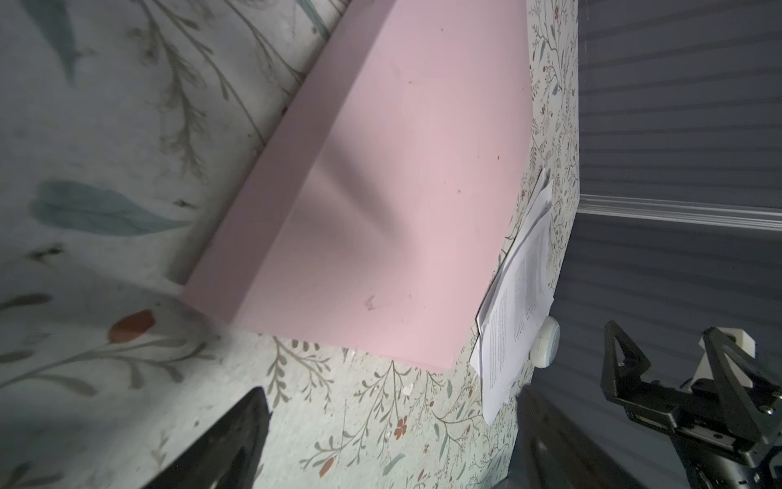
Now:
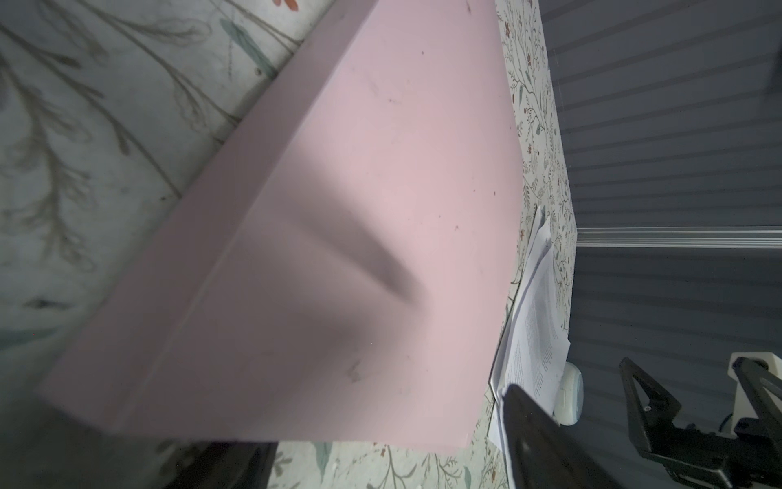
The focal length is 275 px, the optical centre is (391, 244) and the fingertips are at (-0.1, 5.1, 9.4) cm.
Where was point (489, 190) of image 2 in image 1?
[493, 155]
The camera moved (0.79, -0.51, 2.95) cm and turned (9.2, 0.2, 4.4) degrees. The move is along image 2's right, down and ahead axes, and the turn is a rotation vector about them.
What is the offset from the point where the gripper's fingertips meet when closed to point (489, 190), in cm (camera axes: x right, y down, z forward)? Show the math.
Same point in image 1: (493, 155)
Lens distortion: small
With the camera's turn undone = (493, 155) rotated by (-9.2, -0.2, -4.4) degrees = (483, 195)
Parallax in x = 483 - 489 = -6 px, too small to triangulate
Depth by eye ≈ 19.1 cm
Right of the camera ≈ 6.9 cm
Down from the camera ≈ -3.5 cm
From the fingertips = (right, down, depth) - fingertips = (6.9, -3.5, 19.1) - (-0.1, 5.1, 9.4) = (7.0, -8.6, 9.7) cm
Is that point where the fingertips would close? no
